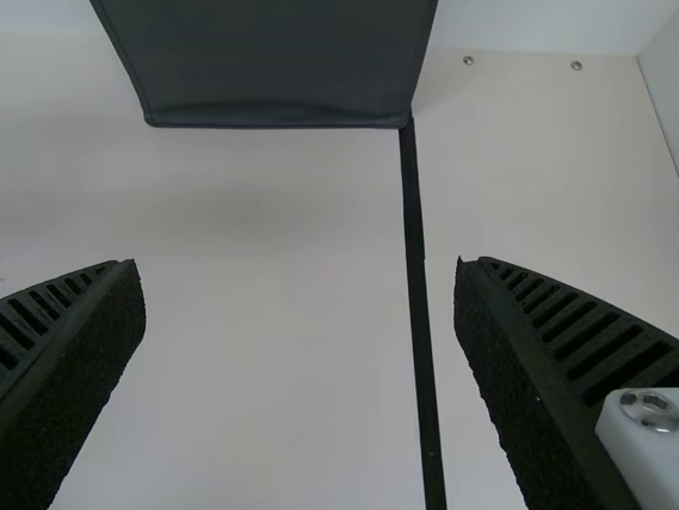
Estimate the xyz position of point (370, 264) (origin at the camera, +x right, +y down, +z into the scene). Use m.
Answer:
(0.031, 0.009, 0.469)

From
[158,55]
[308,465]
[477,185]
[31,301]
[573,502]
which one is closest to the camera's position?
[573,502]

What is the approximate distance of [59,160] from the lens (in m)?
0.49

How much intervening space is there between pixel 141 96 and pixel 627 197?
54.2 cm

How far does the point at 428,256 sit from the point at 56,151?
415mm

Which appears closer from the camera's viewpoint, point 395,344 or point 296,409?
point 296,409

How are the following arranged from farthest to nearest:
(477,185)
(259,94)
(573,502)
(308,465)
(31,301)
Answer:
(477,185) → (259,94) → (308,465) → (31,301) → (573,502)

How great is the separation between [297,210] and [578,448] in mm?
436

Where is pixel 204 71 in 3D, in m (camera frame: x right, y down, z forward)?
(-0.131, -0.178, 0.445)

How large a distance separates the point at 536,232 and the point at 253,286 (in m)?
0.30

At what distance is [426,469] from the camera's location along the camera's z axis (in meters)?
0.40

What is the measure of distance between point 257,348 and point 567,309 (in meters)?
0.37

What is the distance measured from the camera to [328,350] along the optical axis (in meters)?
0.43

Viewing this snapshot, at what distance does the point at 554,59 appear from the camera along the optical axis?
0.60 meters

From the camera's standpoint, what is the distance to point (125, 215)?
18.66 inches

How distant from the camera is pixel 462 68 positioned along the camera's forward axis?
58.1 cm

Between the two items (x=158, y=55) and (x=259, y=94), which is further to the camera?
(x=259, y=94)

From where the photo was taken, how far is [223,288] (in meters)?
0.45

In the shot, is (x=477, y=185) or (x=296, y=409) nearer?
(x=296, y=409)

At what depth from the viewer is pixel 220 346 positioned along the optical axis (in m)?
0.43

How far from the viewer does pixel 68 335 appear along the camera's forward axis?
0.273 feet

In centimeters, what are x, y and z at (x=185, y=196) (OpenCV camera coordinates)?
(-16.1, -6.1, 48.6)

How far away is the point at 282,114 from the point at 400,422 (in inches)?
13.20
